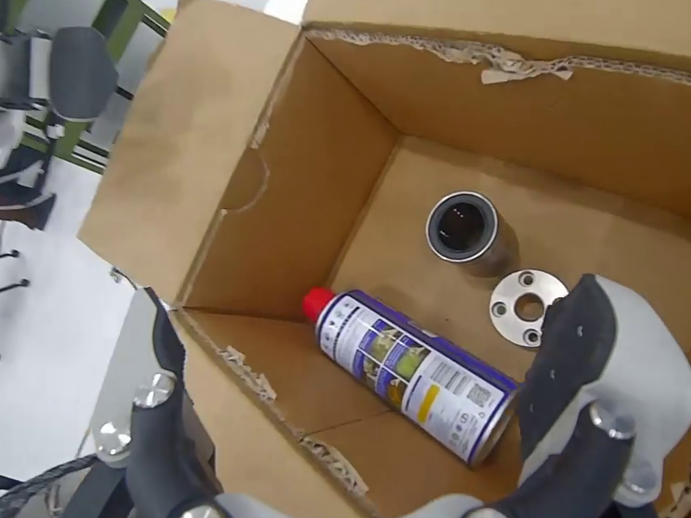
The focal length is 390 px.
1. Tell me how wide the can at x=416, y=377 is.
I'd put it at 2.4 in.
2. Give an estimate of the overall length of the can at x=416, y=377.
I make the can at x=416, y=377 about 6.7 in.
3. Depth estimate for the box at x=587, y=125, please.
About 8.0 in from the camera.
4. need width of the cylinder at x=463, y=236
roughly 1.8 in
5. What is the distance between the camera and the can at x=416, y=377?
Looks like 10.6 in.
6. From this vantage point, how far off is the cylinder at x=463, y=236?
Depth: 10.8 in.
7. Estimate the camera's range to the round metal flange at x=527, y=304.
That's 11.3 in.
